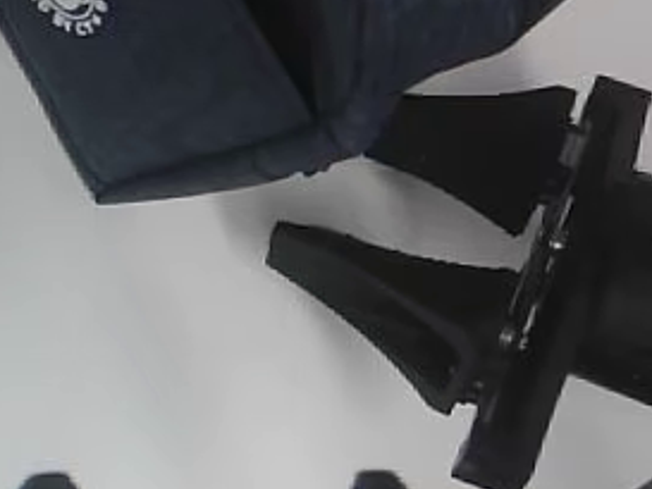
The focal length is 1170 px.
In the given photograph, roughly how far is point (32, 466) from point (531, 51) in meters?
0.226

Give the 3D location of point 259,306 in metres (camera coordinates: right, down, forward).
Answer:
(-0.021, 0.020, 0.376)

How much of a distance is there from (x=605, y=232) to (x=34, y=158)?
0.162 m

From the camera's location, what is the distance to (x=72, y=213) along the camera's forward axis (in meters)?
0.347

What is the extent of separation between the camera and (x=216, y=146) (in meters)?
0.276

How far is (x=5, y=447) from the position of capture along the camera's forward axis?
336mm

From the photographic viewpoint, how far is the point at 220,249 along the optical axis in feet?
1.213

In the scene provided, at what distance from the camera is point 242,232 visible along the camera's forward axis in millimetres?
373

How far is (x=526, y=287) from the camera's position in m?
0.297

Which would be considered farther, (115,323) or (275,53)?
(115,323)

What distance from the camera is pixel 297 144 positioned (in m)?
0.253

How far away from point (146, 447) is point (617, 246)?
0.500 feet

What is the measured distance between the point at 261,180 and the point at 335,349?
12.6 centimetres

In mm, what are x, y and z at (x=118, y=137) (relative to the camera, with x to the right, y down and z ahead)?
(-54, -28, 304)

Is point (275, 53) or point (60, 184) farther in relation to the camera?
point (60, 184)

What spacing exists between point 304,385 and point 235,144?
13.3cm

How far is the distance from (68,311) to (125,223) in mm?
32

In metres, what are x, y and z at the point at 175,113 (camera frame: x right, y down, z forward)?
(-0.036, -0.031, 0.277)

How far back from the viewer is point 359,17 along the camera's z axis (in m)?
0.203

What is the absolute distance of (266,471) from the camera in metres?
0.376
